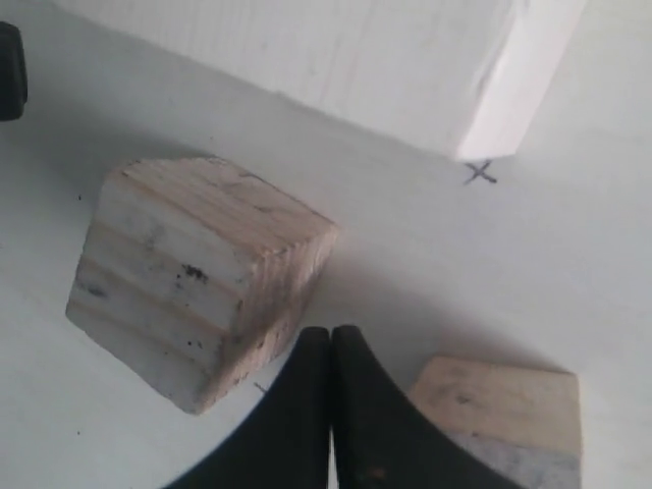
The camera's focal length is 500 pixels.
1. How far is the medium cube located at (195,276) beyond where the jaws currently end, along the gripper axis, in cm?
1.2 centimeters
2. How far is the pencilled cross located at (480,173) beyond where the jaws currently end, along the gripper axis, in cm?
3.4 centimeters
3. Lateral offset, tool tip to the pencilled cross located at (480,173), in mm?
right by 42 millimeters
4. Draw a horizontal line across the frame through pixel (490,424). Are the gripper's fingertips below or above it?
above
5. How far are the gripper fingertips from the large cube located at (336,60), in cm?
7.6 centimeters
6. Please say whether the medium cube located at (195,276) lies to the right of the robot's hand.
no
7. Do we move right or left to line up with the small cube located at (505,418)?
right
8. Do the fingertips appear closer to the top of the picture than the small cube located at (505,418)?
yes
